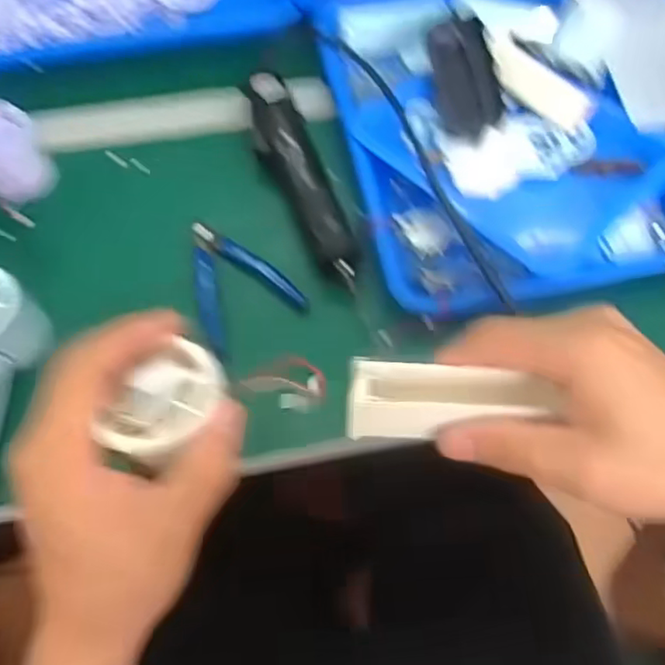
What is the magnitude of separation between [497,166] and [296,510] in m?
0.463

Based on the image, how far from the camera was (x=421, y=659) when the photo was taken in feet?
2.131

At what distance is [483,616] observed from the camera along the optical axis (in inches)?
24.74

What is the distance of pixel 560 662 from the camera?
56.6 centimetres

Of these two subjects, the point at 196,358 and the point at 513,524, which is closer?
the point at 196,358

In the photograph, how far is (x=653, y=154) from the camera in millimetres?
449

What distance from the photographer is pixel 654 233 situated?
1.494 ft

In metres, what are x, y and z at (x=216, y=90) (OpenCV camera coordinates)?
(-0.103, -0.221, 0.554)

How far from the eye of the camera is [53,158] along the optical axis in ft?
1.655

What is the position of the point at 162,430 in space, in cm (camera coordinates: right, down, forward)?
(-7.4, 4.2, 27.9)

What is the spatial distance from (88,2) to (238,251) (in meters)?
0.339

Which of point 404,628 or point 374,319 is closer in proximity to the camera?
point 374,319

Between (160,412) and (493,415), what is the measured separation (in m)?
0.147

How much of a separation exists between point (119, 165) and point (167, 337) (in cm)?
29.5

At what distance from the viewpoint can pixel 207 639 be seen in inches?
27.21

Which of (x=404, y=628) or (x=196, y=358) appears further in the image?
(x=404, y=628)

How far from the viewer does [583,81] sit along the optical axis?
0.488 metres

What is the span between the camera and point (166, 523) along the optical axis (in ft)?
0.917

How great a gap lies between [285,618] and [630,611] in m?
0.545

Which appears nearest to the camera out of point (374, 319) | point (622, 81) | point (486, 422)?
point (486, 422)

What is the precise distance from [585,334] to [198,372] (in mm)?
175

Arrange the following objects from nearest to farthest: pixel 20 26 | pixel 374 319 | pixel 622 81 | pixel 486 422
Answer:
pixel 486 422
pixel 374 319
pixel 622 81
pixel 20 26

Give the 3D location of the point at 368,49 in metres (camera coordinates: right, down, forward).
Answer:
(0.035, -0.262, 0.549)
